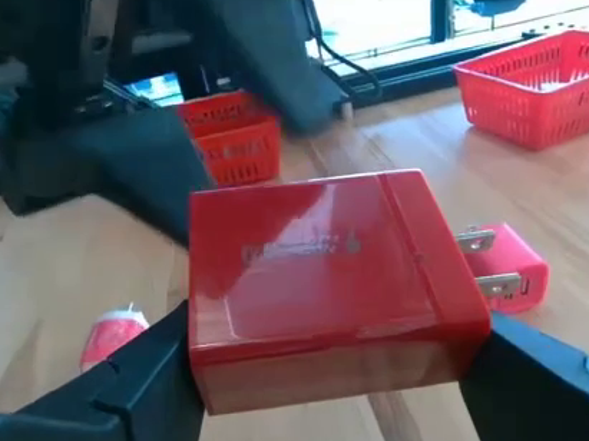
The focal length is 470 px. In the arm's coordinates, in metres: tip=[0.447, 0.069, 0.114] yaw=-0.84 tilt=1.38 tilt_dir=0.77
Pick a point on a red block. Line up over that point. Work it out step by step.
Red block: pixel (338, 308)
Going straight down, the gripper lands at: (341, 314)
Gap right in the picture ≈ 0.001 m
Gap up in the picture ≈ -0.017 m
Picture right, in the arm's axes = (cos(yaw), sin(yaw)) = (cos(-0.84), sin(-0.84)) = (0.667, -0.745)
Picture up, in the arm's axes = (-sin(yaw), cos(yaw)) = (0.745, 0.667)
Move = gap right · picture right + gap up · picture up = 0.001 · (0.667, -0.745) + (-0.017) · (0.745, 0.667) = (-0.012, -0.012) m
New position = tip + move = (0.447, 0.069) + (-0.012, -0.012) = (0.435, 0.057) m
Length of the move = √((-0.012)² + (-0.012)²) = 0.017 m
Lined up already (within 0.02 m)? 0.017 < 0.02, so yes
